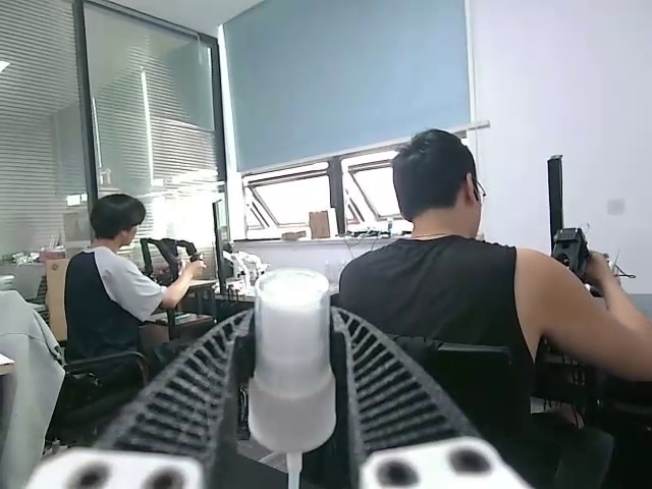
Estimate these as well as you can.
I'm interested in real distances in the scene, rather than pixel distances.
Distance of the point at (427, 352) relative to the point at (295, 246)? -> About 2.29m
Is the point at (201, 50) farther from the camera than the point at (95, 181)? -> Yes
What's the camera depth reading for the point at (203, 156)? -> About 3.47m
By what amount is the point at (295, 246) deeper than the point at (376, 317)? -> About 2.13m
Need to know how much deeper the point at (52, 98) is than the point at (427, 352). -> About 2.15m
Taking depth into account, what's the distance between the point at (201, 50) and the point at (203, 156)? -> About 0.79m
